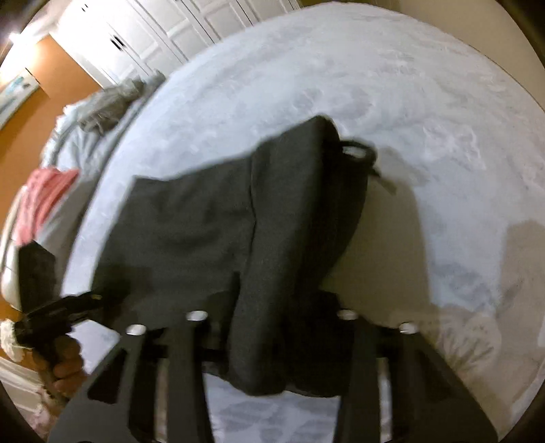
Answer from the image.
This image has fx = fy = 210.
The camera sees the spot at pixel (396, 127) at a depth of 0.168 metres.
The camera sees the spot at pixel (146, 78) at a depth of 1.037 metres.
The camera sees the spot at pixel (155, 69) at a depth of 1.587 metres.
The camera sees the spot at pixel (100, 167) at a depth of 0.657 metres.
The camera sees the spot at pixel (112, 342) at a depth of 0.202 metres.
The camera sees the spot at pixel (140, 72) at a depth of 1.554 metres.
